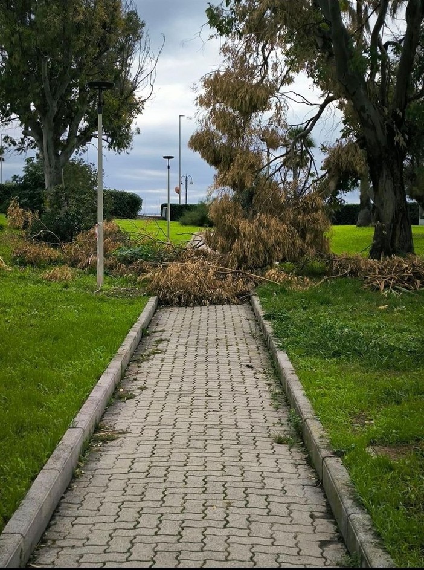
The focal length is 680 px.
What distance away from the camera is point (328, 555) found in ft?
13.8

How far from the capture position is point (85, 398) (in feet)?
23.1

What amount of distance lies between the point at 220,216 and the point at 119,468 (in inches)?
520

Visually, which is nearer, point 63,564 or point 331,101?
point 63,564

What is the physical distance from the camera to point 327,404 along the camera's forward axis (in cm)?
676

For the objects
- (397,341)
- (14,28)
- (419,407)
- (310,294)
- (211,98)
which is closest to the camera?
(419,407)

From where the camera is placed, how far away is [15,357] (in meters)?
8.62

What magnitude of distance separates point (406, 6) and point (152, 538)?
17083mm

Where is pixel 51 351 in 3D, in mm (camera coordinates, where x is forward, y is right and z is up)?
(9117, -2147, -886)

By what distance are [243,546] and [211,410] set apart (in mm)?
3162

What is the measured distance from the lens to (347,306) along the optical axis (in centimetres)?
1334

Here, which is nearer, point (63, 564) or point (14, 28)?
point (63, 564)

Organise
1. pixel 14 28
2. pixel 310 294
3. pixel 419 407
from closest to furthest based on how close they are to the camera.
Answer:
1. pixel 419 407
2. pixel 310 294
3. pixel 14 28

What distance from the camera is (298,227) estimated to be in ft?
60.0

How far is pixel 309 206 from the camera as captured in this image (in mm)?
18391

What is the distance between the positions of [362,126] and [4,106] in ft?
74.7

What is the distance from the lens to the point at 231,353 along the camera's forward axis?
10406 millimetres

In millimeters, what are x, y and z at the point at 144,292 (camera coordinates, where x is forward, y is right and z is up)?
(15781, -1555, -167)

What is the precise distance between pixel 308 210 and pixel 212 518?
14.4 metres

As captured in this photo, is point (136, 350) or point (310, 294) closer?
point (136, 350)

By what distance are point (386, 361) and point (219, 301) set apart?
24.1 ft

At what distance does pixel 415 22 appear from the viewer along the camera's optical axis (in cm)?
1697

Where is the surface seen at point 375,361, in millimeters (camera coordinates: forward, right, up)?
(8602, 2056, -965)
